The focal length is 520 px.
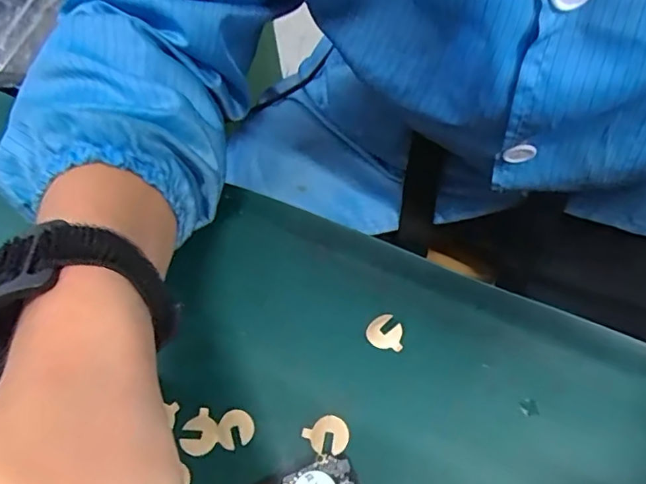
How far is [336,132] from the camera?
50.6 centimetres

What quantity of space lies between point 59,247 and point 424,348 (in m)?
0.168

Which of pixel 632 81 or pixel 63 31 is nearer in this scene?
pixel 632 81

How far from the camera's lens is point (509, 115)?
273mm

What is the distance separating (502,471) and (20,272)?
207 mm

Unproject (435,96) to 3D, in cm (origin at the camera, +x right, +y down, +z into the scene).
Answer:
(6.6, -8.6, 30.4)

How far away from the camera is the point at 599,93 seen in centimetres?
23.9

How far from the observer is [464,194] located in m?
0.456

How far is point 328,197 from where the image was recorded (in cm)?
49.7

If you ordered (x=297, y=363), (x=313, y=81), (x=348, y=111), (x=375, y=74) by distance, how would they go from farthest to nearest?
1. (x=313, y=81)
2. (x=348, y=111)
3. (x=375, y=74)
4. (x=297, y=363)

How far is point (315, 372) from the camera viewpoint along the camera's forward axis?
25.7 centimetres

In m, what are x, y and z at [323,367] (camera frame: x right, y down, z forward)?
(0.000, 0.062, 0.258)

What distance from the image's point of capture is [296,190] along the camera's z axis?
19.44 inches

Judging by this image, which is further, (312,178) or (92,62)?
(312,178)

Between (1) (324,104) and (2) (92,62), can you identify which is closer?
(2) (92,62)

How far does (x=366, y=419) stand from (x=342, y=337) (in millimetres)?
42

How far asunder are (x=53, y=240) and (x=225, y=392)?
0.367 ft

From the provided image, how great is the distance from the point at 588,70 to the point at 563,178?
0.355 ft

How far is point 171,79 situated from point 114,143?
0.071 metres

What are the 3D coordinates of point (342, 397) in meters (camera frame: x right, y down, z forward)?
(0.010, 0.075, 0.250)

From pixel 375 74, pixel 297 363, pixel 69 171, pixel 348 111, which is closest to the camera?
pixel 69 171

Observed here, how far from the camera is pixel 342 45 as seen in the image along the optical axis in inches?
12.64

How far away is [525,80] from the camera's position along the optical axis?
0.830 ft
